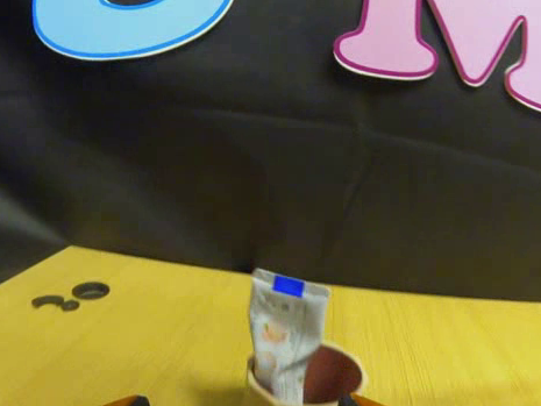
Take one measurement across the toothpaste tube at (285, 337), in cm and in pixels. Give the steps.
Real span ≈ 4.0 cm
Edges: (251, 331), (319, 344)
Span in pixels = sqrt((319 - 251)^2 + (344 - 331)^2) = 69 px
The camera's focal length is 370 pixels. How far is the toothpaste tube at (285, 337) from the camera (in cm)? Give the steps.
Distance = focal length * real span / span in pixels = 370 * 4.0 / 69 = 21.4 cm
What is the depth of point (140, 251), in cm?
56.0
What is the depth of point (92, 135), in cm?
46.6
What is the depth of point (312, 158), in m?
0.430
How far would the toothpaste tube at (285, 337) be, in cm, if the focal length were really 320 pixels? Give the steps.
Distance = focal length * real span / span in pixels = 320 * 4.0 / 69 = 18.6 cm
